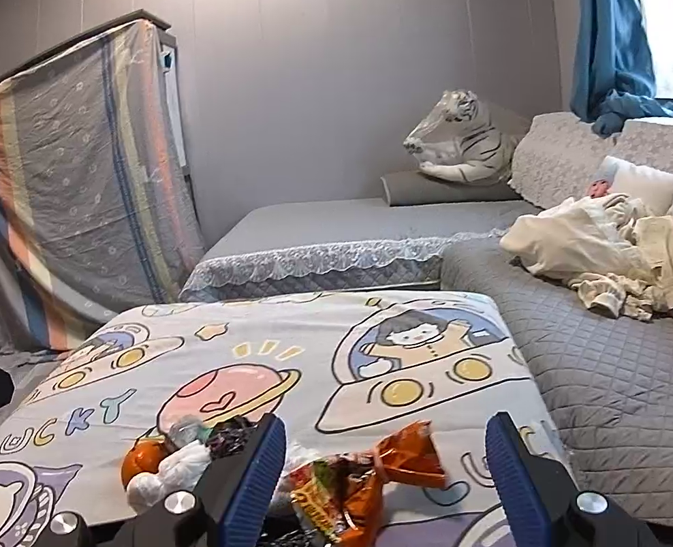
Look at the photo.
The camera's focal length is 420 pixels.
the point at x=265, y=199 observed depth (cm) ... 244
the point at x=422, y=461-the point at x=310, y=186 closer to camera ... point at x=422, y=461
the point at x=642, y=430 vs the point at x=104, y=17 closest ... point at x=642, y=430
